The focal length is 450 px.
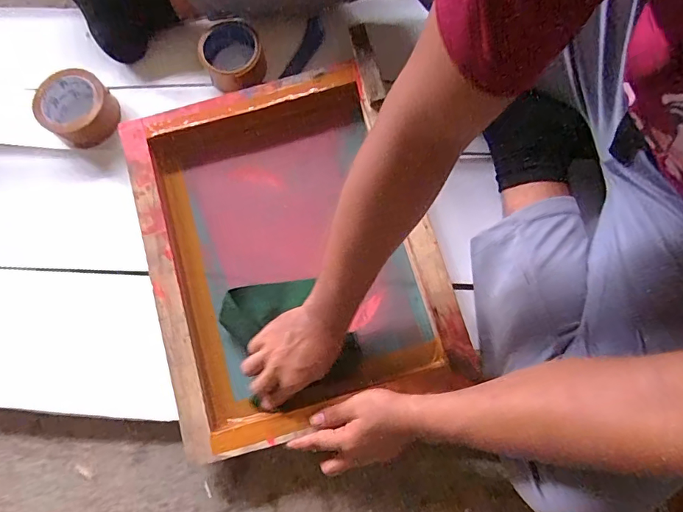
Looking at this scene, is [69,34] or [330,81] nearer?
[330,81]

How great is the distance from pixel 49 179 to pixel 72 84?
142 millimetres

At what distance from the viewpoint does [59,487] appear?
0.588 metres

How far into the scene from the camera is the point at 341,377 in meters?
0.596

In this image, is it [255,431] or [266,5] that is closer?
[255,431]

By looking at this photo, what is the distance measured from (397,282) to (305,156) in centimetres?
22.4

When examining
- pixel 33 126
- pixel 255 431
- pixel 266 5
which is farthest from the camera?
pixel 33 126

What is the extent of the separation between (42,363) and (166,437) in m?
0.194

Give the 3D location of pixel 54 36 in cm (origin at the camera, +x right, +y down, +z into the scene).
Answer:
(-45.0, -34.5, 70.4)

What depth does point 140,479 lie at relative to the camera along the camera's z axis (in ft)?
1.925

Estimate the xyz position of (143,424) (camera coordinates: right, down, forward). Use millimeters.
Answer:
(-263, 224, 597)

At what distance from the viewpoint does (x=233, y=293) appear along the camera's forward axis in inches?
23.39

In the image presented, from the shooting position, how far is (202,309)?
59.8 centimetres

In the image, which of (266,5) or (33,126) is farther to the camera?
(33,126)

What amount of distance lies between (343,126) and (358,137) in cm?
2.6

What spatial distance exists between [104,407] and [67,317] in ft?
0.444

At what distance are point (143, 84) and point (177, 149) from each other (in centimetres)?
14.4

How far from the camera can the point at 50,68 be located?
69.0cm

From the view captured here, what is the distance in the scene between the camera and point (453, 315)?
57.2 cm

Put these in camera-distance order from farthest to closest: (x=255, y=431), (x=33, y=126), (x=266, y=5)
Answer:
1. (x=33, y=126)
2. (x=266, y=5)
3. (x=255, y=431)

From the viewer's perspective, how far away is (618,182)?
520 millimetres

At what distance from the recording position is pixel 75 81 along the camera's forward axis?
64.8 cm

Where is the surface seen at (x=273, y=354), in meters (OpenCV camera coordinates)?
(-0.079, 0.115, 0.524)
